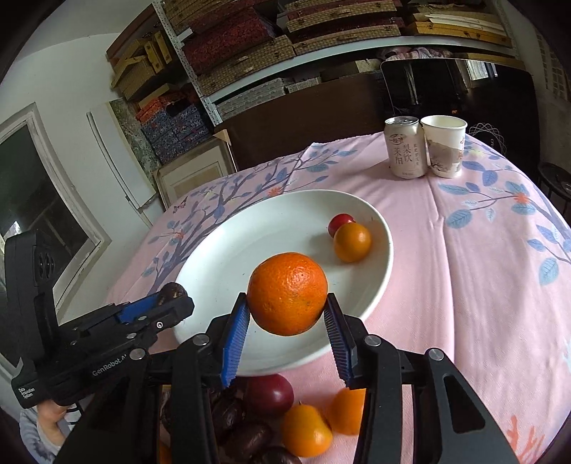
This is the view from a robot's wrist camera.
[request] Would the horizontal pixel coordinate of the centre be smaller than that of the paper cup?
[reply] Yes
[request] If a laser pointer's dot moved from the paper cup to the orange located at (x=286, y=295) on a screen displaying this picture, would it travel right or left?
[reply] Left
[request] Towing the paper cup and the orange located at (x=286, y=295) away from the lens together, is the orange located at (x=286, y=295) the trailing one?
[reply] Yes
